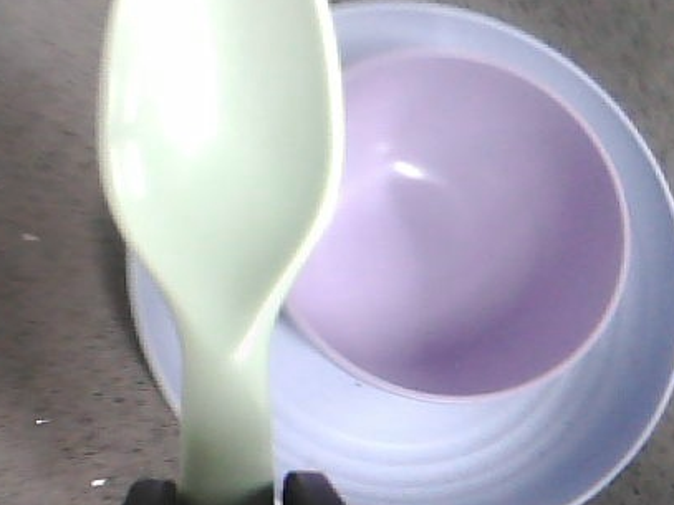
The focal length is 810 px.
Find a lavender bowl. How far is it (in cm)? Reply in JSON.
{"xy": [466, 270], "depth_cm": 33.3}
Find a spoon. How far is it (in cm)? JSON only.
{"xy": [219, 141], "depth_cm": 13.1}
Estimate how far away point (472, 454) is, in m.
0.317
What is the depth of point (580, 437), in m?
0.321
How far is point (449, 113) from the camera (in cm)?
31.9
